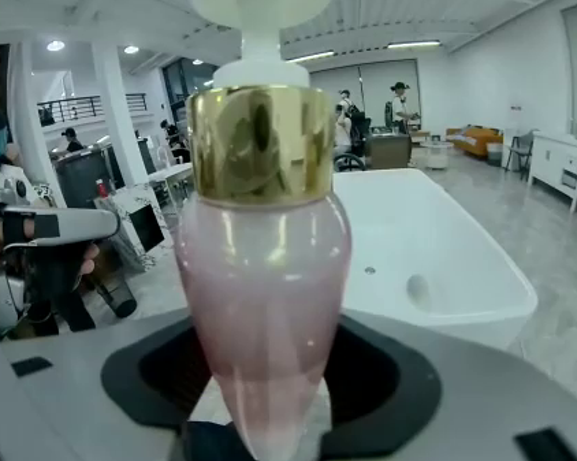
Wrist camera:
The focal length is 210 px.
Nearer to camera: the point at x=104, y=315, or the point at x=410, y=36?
The point at x=104, y=315
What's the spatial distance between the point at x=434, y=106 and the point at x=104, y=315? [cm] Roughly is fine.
Approximately 770 cm
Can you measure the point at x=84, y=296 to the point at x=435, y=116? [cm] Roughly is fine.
Approximately 796 cm
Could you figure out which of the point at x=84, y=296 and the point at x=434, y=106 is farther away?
The point at x=434, y=106
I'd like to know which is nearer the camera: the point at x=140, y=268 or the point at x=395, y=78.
The point at x=140, y=268
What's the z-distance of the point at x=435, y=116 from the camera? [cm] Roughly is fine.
Approximately 470 cm
